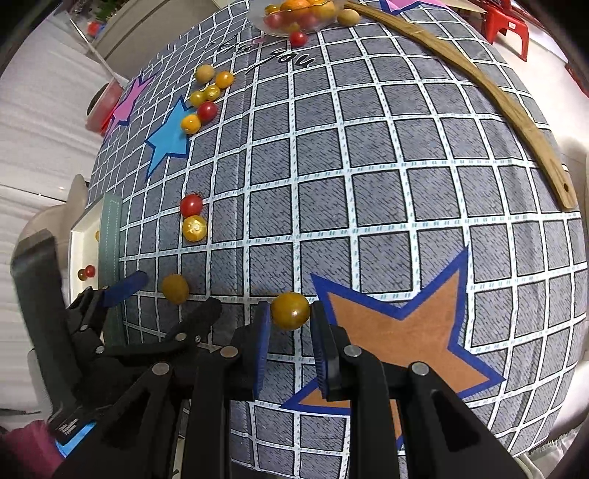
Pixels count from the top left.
How far does the spot at 189,70 lie from the point of view of this shot, in mm?
Answer:
257 mm.
How far does the spot at 223,377 lie from the point of view of this shot, in mm?
Answer:
64 mm.
How far does the spot at 289,276 lie from the point of view of this shot, in mm?
Answer:
157 mm.
How far does the spot at 265,278 lie from the point of view of this shot, in mm?
Answer:
163 mm.
How far does the spot at 376,254 lie from the point of view of this shot, in mm?
Answer:
137 mm.
How far does the spot at 271,129 lie from the point of view of this shot, in mm?
Answer:
175 mm.
For this image, determine the depth of the spot at 398,307. [mm]
Answer:
127 mm.
Distance, the spot at 376,254 to the spot at 265,278, in mm?
Answer:
80 mm.
